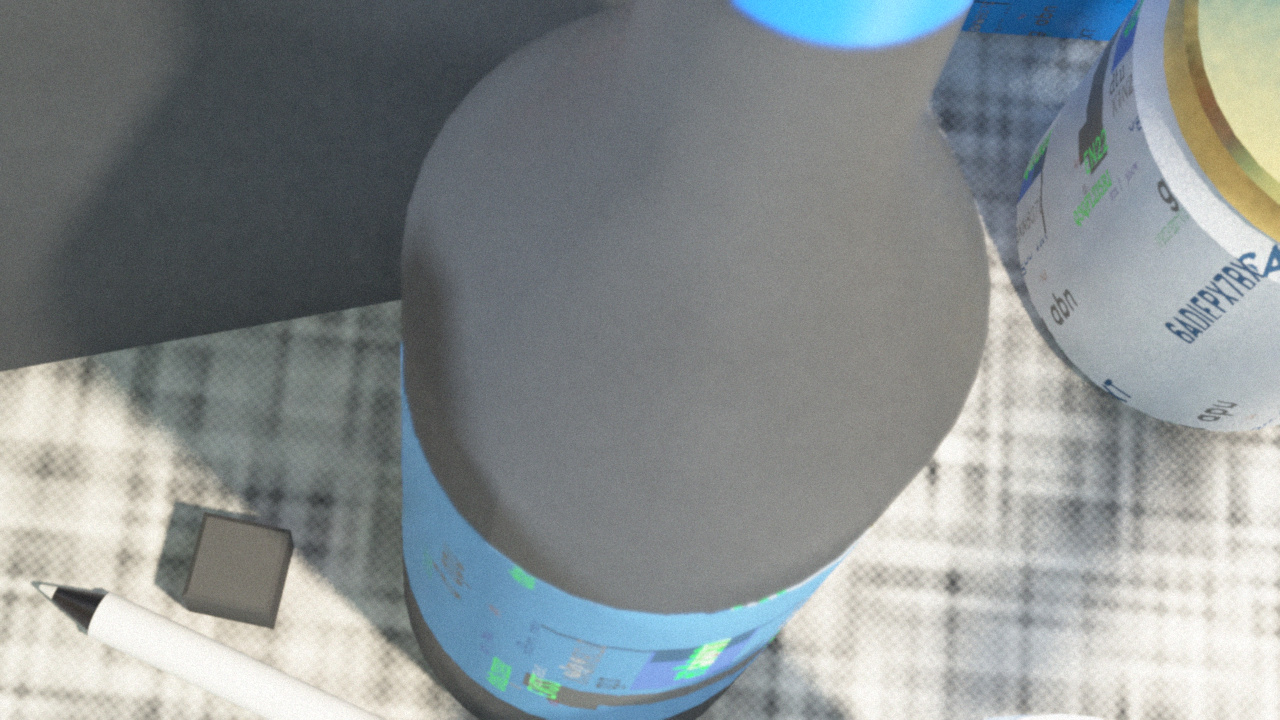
Find the depth of the block located at [238, 570]. A rough figure will do.
44 centimetres.

Give me the range from the camera to the surface at [481, 654]. A rough figure will do.
38 centimetres.

Which sits further from the lens, the surface at [68, 78] or the surface at [1143, 392]?
The surface at [1143, 392].

distance from the surface at [111, 59] to the block located at [238, 570]? A rough figure will do.
13 centimetres.

